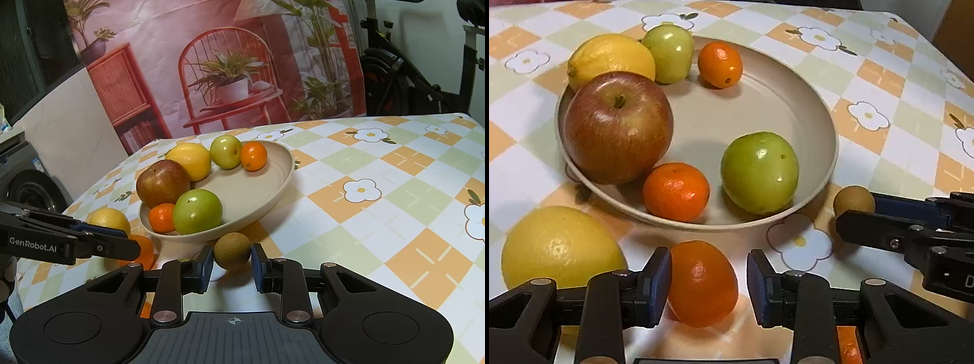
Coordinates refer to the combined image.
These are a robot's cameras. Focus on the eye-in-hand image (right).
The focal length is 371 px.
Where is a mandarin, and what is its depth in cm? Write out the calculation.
Pixel: (677, 192)
Endpoints: (644, 183), (709, 199)
Size in the image = √((709 - 644)² + (199 - 183)²) = 67 px
True size ≈ 3.6 cm
Distance = focal length × true size / size in the image = 371 × 3.6 / 67 = 19.9 cm
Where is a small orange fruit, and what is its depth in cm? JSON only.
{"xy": [701, 293], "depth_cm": 14.7}
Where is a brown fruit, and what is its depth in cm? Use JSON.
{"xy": [854, 200], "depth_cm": 20.6}
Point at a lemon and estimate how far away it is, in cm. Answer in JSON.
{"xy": [611, 61], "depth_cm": 22.6}
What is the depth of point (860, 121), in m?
0.312
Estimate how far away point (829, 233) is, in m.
0.228
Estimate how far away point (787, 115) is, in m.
0.292
